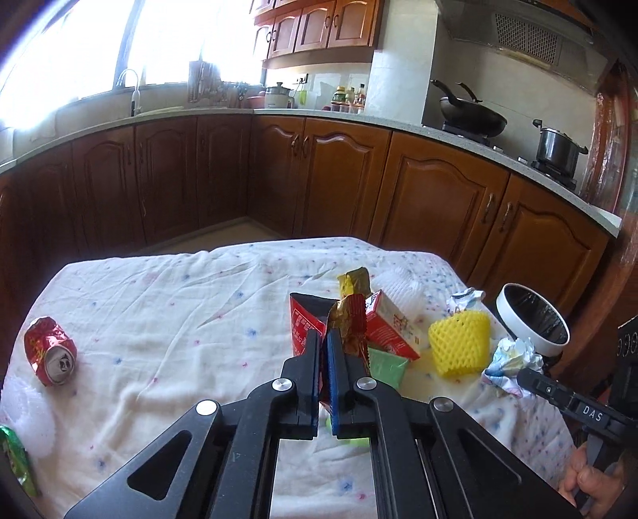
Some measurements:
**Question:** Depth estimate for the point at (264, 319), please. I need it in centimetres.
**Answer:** Roughly 32.4 centimetres.

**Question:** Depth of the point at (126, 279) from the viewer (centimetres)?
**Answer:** Roughly 33.7 centimetres.

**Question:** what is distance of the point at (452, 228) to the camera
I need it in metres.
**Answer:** Roughly 0.812 metres.

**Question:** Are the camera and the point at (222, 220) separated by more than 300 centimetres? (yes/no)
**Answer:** No.

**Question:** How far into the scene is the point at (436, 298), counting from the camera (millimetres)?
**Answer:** Roughly 415 millimetres.

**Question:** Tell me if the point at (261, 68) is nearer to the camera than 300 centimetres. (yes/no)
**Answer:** Yes.

